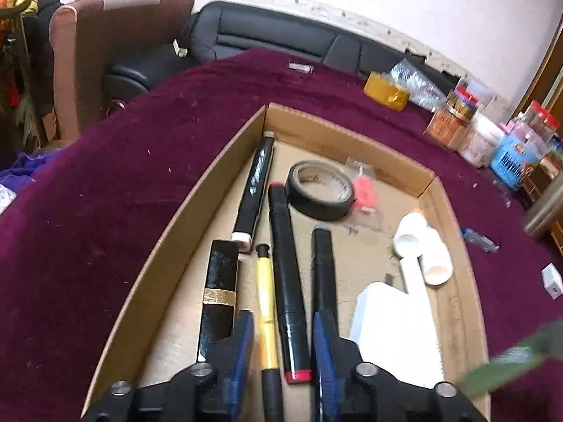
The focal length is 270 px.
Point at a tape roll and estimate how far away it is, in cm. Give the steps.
Position in the image: (334, 188)
Opposite edges: (288, 175), (351, 205)
Size in pixels = √((351 - 288)² + (205 - 175)²) = 70 px
Physical size ≈ 5.6 cm
Distance from the camera = focal length · physical size / size in pixels = 270 · 5.6 / 70 = 21.6 cm
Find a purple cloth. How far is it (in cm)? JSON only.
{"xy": [98, 192], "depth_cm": 16.6}
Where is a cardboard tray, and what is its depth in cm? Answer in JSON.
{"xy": [151, 342], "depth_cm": 12.2}
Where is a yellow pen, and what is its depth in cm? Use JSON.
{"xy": [271, 374], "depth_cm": 12.6}
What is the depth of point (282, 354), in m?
0.14
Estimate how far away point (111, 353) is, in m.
0.09
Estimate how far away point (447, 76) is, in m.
1.17
